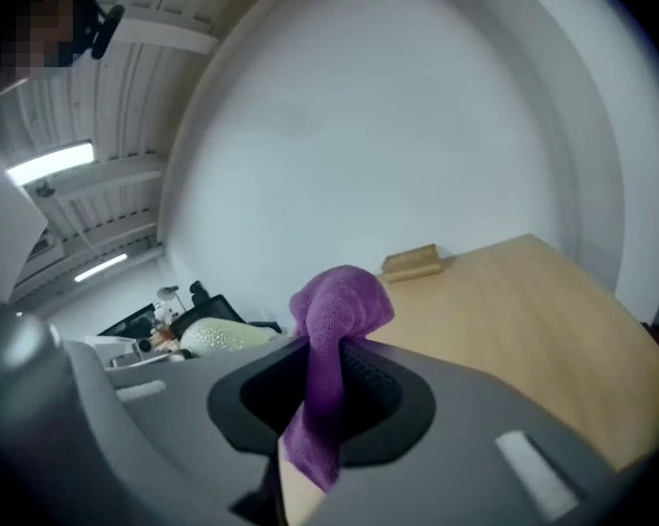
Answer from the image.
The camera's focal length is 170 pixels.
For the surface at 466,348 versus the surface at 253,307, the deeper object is the surface at 253,307.
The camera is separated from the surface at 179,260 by 98.1 in.
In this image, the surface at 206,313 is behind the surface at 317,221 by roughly 7.1 in.
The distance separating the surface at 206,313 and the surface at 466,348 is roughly 55.0 in.
